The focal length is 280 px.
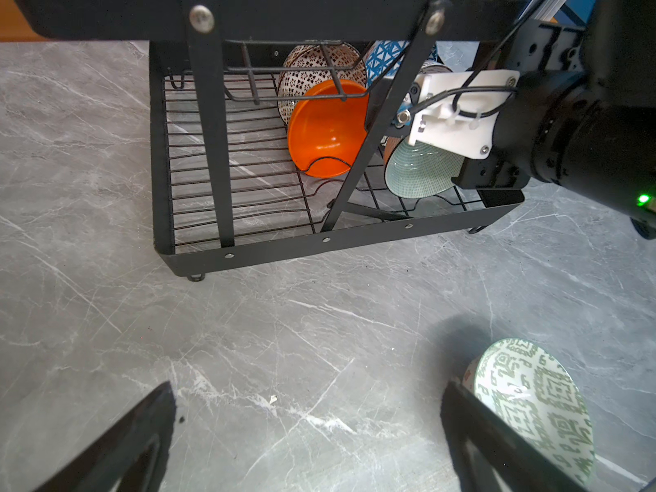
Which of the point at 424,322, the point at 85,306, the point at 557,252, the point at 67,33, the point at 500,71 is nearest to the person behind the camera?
the point at 67,33

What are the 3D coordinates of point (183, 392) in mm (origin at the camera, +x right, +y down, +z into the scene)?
(-134, 127, 248)

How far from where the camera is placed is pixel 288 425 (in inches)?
10.24

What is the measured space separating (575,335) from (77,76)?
0.735 m

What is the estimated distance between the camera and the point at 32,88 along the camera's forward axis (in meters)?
0.327

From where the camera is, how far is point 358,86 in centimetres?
29.4

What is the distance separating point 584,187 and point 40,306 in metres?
0.429

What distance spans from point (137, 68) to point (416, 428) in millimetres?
560

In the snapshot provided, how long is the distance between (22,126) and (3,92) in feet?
0.199

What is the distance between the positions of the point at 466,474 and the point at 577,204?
554mm

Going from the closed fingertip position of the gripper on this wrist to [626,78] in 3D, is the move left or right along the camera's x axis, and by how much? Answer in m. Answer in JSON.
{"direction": "right", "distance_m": 0.123}

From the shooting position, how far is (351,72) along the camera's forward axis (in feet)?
1.053

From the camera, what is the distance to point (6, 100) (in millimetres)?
313

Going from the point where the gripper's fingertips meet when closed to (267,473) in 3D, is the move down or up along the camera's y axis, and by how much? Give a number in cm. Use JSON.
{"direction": "down", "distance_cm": 13.8}

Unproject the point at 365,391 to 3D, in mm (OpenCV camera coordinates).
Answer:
(37, 140, 289)

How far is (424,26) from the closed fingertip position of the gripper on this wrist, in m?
0.149

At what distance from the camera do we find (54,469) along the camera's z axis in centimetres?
20.8

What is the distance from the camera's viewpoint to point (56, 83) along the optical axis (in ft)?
1.108

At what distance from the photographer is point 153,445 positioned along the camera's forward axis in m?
0.076

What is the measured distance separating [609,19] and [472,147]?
0.096m

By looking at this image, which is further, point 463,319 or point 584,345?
point 584,345

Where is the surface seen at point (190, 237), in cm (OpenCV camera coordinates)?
(-15.6, -1.0, 30.2)

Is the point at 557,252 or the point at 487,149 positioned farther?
the point at 557,252

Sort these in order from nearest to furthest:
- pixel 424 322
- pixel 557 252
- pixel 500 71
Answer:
pixel 500 71 < pixel 424 322 < pixel 557 252

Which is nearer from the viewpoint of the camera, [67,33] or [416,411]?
[67,33]

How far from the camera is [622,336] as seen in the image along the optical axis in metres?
0.397

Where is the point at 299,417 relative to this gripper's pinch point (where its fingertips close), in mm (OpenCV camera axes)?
(-21, 104, 170)
